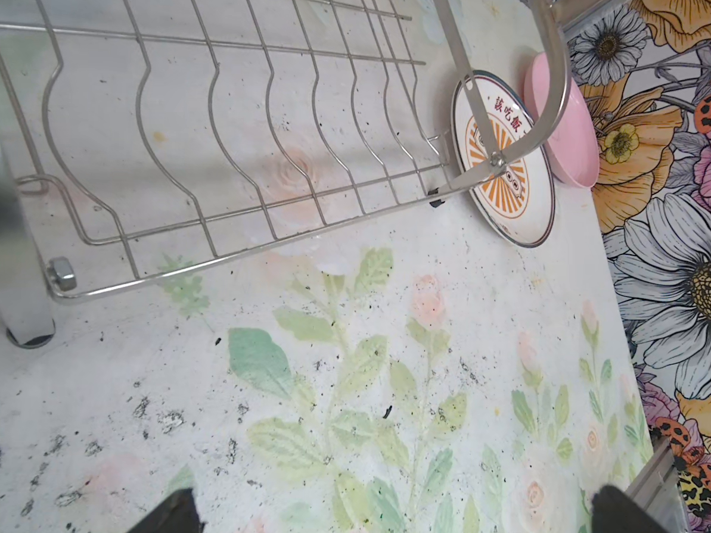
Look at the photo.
What's the range from the camera to pixel (34,382) in inches?

7.6

distance camera pixel (288,461)
I need it in inches.

9.8

Distance from pixel (34,382) to pixel (288,461) in inches?

5.2

